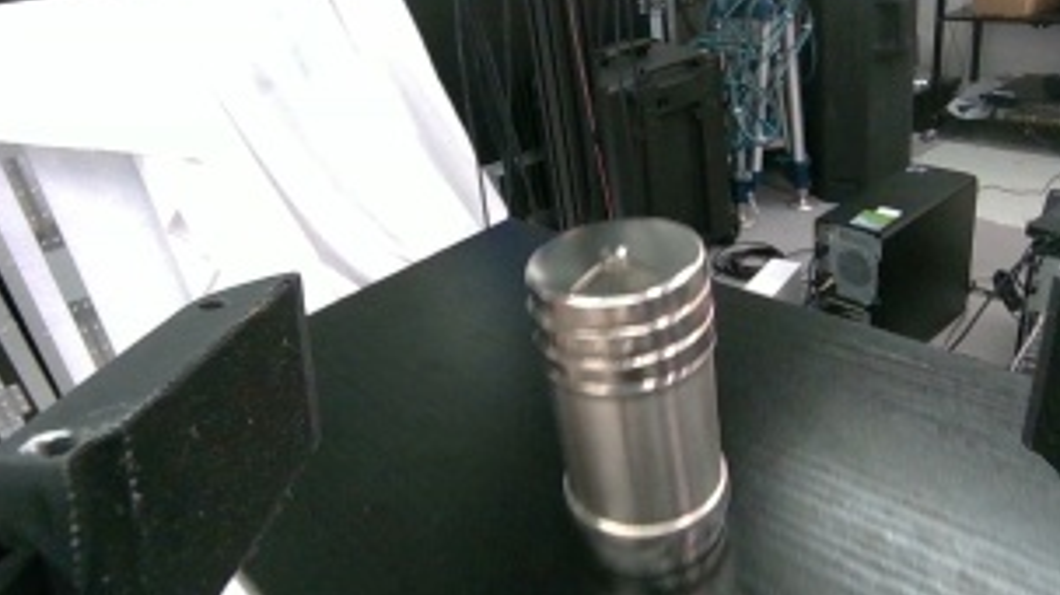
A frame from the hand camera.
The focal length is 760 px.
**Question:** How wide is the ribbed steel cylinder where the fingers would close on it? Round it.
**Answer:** 4 cm

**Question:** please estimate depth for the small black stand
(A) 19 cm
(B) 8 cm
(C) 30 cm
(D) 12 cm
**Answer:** (A)

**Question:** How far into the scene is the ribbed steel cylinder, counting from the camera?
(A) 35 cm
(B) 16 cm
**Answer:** (B)

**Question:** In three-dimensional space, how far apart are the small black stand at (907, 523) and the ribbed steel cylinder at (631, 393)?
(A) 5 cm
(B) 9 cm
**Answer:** (B)

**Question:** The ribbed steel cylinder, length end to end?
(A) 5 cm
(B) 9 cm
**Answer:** (B)

